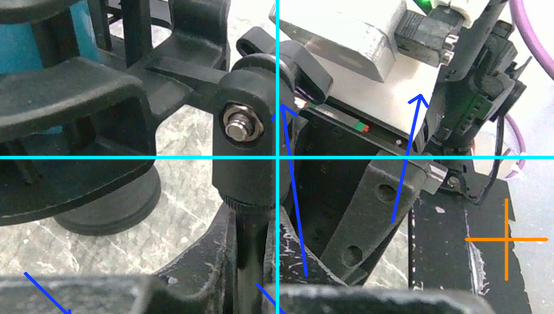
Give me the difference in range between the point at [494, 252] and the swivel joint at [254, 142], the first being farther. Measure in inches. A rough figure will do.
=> Around 12 inches, I think.
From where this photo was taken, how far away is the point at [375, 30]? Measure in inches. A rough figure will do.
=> Close to 5 inches.
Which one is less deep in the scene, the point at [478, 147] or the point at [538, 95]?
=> The point at [478, 147] sits closer.
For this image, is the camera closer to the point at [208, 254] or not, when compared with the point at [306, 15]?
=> Yes.
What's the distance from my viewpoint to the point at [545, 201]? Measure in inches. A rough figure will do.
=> 18 inches.
